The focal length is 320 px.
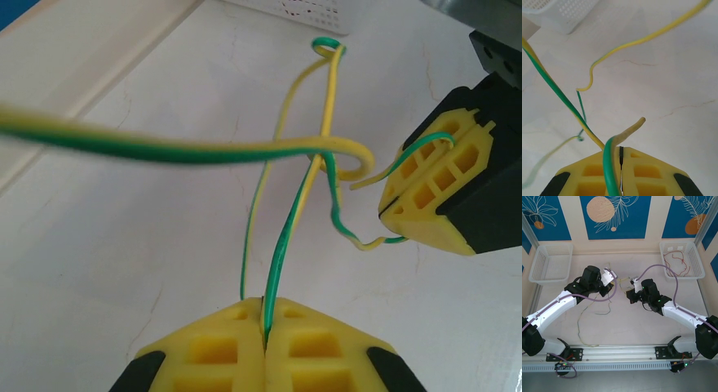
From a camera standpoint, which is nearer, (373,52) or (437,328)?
(437,328)

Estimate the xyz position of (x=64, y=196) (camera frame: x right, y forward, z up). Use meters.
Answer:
(-0.253, 0.409, -0.002)

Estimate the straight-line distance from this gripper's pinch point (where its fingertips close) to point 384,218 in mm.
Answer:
93

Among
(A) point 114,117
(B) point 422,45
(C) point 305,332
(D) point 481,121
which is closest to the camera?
(C) point 305,332

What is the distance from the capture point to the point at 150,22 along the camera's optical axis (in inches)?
20.78

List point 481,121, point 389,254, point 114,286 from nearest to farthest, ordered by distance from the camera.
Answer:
point 481,121, point 389,254, point 114,286

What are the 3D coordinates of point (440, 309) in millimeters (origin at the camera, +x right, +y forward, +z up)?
(159, 282, -101)

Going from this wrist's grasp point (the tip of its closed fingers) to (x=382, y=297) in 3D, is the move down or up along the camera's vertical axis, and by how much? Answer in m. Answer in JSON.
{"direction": "down", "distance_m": 0.059}

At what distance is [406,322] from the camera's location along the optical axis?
0.282m

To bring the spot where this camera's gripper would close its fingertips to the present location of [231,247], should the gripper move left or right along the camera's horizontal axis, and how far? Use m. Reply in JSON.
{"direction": "left", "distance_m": 0.034}

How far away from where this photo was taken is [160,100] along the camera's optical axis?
0.459 m

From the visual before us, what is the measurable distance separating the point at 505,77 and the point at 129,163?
0.393 meters

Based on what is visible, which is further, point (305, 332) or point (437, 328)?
point (437, 328)

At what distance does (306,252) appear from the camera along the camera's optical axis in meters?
0.326

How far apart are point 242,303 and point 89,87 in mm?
520

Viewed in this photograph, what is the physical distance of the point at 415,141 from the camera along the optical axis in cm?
15.8

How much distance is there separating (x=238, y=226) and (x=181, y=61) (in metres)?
0.294

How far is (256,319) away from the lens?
7.7cm

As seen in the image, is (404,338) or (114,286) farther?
(114,286)

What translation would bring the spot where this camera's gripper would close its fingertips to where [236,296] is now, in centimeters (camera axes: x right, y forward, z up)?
(-2.7, 22.3, -6.5)

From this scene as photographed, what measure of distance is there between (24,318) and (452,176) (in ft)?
1.379

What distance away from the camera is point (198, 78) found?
0.467 m

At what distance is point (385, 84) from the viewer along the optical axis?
0.405 metres

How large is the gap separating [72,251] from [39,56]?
0.263 m

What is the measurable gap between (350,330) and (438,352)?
257mm

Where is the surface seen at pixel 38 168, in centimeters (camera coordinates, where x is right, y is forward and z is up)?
(-30.9, 43.9, 3.7)

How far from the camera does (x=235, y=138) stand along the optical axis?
0.406 metres
